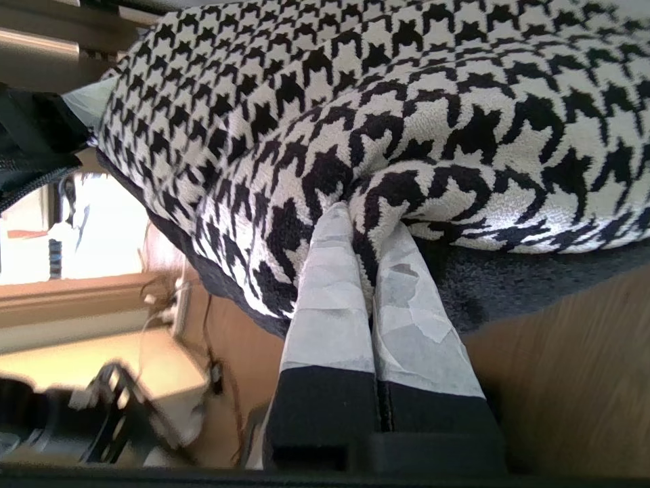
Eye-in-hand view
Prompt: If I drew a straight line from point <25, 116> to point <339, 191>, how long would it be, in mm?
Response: Best guess: 282 millimeters.

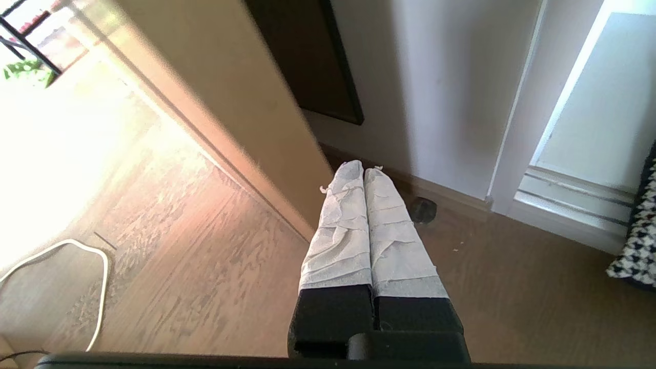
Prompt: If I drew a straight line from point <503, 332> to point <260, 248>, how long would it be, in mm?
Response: Best guess: 573 millimeters.

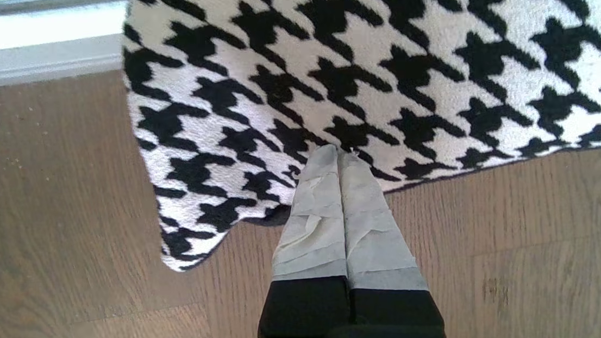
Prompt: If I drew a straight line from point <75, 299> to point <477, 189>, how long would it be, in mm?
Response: Best guess: 399 millimeters.

